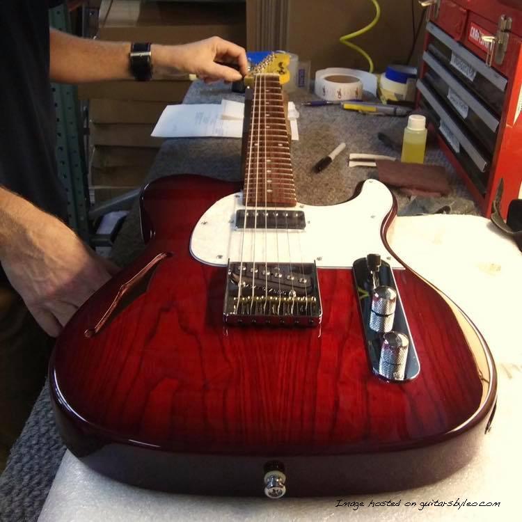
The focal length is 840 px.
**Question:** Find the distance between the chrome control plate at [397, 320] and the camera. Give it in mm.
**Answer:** 661

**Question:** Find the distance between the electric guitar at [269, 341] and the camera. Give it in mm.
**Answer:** 645

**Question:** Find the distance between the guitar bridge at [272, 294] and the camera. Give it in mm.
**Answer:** 679

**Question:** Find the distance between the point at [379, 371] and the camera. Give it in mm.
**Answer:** 620

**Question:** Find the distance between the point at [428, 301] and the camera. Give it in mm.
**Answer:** 682

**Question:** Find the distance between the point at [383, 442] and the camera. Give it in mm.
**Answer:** 583

